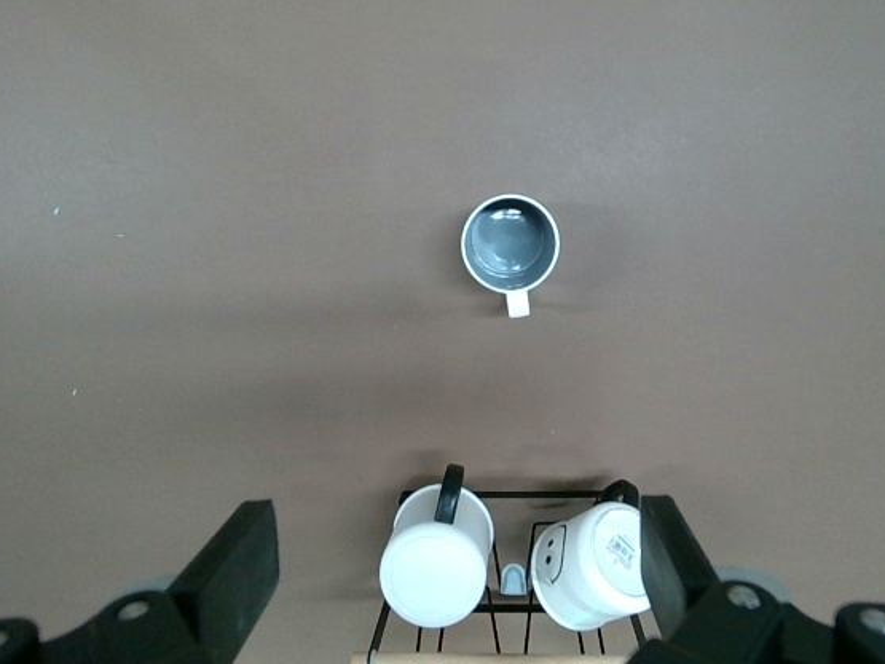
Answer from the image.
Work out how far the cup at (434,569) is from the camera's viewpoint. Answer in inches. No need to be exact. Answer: 19 inches
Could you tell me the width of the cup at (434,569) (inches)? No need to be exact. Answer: 3 inches
